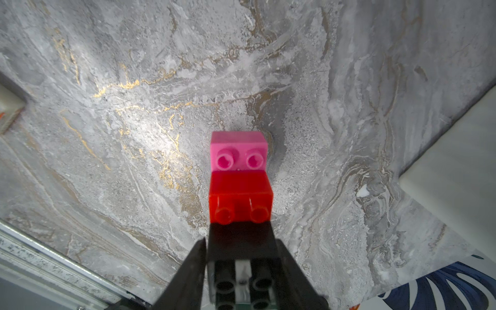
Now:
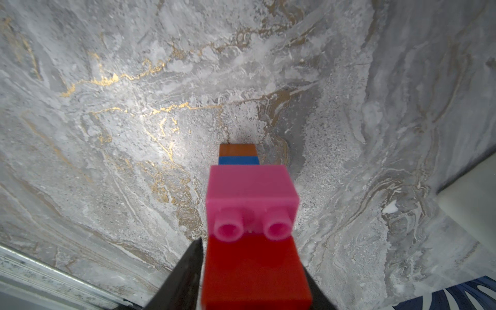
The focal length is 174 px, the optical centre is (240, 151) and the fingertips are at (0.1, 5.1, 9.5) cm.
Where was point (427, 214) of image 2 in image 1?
[394, 197]
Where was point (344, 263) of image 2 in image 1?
[330, 249]
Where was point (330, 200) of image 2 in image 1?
[310, 185]
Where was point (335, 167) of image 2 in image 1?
[312, 155]
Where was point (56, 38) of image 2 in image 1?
[95, 53]
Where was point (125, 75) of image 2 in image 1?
[145, 80]
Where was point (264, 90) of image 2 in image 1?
[251, 91]
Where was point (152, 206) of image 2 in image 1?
[159, 192]
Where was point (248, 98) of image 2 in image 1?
[238, 97]
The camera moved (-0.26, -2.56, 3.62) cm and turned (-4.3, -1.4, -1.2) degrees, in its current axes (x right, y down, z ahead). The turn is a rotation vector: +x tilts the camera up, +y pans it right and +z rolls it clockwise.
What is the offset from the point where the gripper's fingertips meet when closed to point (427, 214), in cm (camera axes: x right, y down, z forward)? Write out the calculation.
Same point in image 1: (394, 197)
Lens distortion: small
Corrected for the turn = (394, 197) rotated by (4.3, 1.4, 1.2) degrees = (398, 187)
Shift in x = 398 - 427 = -29 px
Pixels from centre = 398 - 240 = 158 px
Depth = (focal length * move right - pixels from centre * move ahead) / shift = (174 * (-0.26) - 158 * 3.62) / (-29) = (-45.24 - 571.96) / (-29) = -617.2 / (-29) = 21.3 cm
Right of the camera: about 23.0 cm
Down from the camera: about 7.1 cm
From the fingertips = (right, down, depth) - fingertips = (23.0, 7.1, 21.3) - (0.1, 5.1, 9.5) = (22.9, 2.0, 11.8) cm
Between the fingers? no
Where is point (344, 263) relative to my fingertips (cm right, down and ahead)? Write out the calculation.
Same point in image 1: (330, 249)
Lens distortion: small
Corrected for the turn = (330, 249) rotated by (4.3, 1.4, 1.2) degrees = (330, 235)
Shift in y = 235 - 263 = -28 px
Pixels from centre = 235 - 151 = 84 px
Depth = (focal length * move down - pixels from centre * move ahead) / shift = (174 * (-2.56) - 84 * 3.62) / (-28) = (-445.44 - 304.08) / (-28) = -749.52 / (-28) = 26.8 cm
Right of the camera: about 16.1 cm
Down from the camera: about 16.2 cm
From the fingertips = (right, down, depth) - fingertips = (16.1, 16.2, 26.8) - (0.1, 5.1, 9.5) = (16.0, 11.1, 17.3) cm
Between the fingers? no
